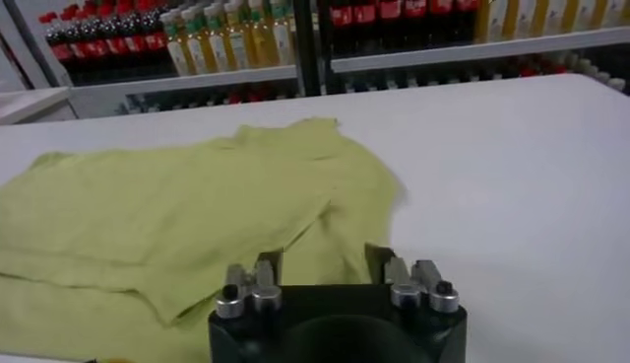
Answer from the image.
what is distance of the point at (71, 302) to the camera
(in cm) ~26.7 centimetres
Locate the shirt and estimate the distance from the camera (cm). (176, 217), 34.3 centimetres
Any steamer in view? no
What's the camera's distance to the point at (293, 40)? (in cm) ~94.0 centimetres
